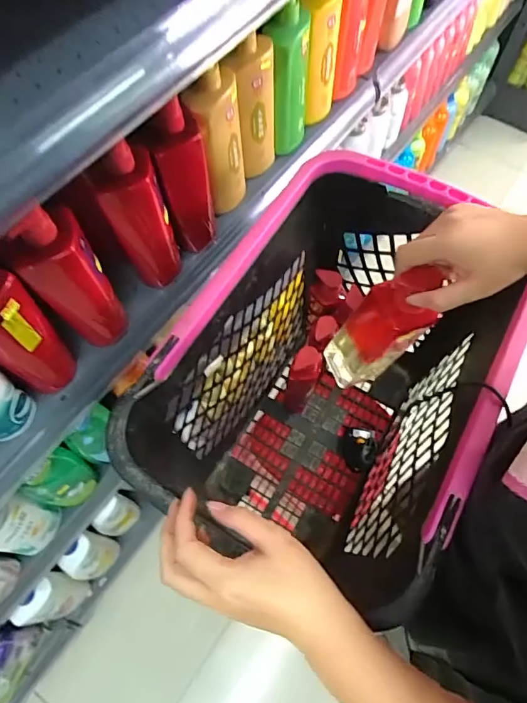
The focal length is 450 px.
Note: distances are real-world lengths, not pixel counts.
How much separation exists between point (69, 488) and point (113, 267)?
407 mm

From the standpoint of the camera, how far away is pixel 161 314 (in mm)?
763

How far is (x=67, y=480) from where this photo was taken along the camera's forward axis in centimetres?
79.8

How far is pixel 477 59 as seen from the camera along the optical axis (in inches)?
62.70

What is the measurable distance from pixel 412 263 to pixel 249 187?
45.2 cm

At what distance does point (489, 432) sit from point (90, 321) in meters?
0.518

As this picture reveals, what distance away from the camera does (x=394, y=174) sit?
66.9 cm

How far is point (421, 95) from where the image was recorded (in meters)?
1.296

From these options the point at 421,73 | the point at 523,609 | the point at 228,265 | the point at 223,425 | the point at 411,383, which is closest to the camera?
the point at 523,609

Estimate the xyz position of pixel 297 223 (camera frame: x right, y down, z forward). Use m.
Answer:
(0.058, -0.219, 0.782)

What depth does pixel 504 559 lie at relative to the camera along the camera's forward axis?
1.168 ft

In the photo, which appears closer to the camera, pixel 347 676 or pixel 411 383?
pixel 347 676

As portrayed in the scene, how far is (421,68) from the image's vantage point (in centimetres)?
120.2

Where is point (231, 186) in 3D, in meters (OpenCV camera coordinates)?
(-0.051, -0.265, 0.728)

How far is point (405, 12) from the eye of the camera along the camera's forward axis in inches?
37.75

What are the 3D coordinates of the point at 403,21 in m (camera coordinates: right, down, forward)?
(0.302, -0.711, 0.979)

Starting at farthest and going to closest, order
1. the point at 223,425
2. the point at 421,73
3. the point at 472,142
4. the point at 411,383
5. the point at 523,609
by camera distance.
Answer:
the point at 472,142 → the point at 421,73 → the point at 411,383 → the point at 223,425 → the point at 523,609

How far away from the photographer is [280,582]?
1.107 ft

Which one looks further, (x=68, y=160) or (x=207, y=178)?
(x=207, y=178)

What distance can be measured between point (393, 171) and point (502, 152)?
1704 millimetres

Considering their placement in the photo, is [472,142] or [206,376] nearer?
[206,376]

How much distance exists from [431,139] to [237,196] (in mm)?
1098

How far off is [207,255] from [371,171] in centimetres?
28.9
